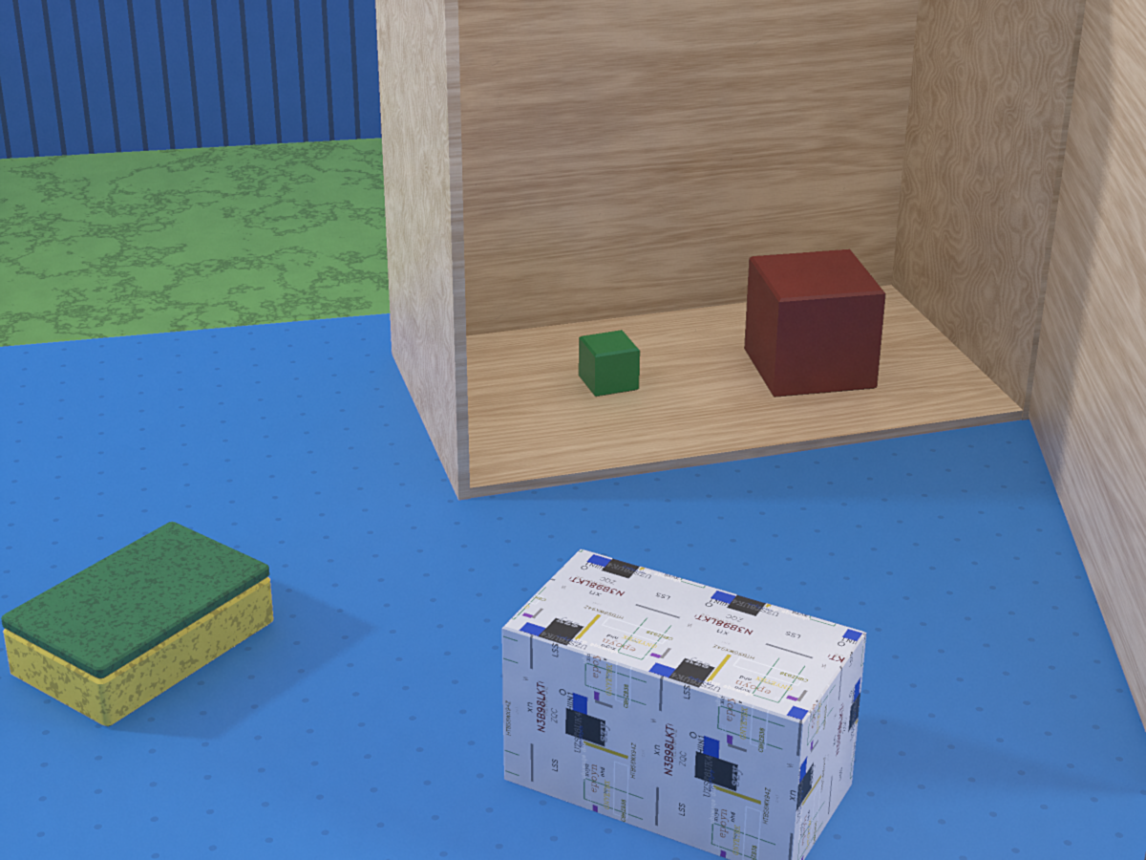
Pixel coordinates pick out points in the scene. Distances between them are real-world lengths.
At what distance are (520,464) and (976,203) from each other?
11.92 inches

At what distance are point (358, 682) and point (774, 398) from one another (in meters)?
0.329

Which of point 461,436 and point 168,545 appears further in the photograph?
point 461,436

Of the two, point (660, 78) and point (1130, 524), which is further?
point (660, 78)

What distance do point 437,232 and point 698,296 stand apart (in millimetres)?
267

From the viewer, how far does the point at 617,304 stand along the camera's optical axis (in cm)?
113.3

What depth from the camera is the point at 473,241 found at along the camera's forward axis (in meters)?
1.087

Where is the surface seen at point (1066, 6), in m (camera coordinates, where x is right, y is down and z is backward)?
(0.246, -0.211, -0.938)

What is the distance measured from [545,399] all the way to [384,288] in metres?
2.174

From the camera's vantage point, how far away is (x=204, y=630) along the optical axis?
82.5 cm

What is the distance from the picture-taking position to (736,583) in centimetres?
89.5

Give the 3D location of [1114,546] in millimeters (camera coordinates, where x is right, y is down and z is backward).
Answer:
(244, 52, -850)

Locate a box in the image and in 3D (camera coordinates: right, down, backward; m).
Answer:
(681, 708), at (0.041, 0.104, -0.703)

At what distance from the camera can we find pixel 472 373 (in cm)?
107.2

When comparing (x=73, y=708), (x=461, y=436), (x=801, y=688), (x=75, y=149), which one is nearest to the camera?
(x=801, y=688)

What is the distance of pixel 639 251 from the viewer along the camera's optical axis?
1.120 m

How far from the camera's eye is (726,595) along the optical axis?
74.9 centimetres

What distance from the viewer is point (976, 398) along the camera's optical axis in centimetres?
104.8
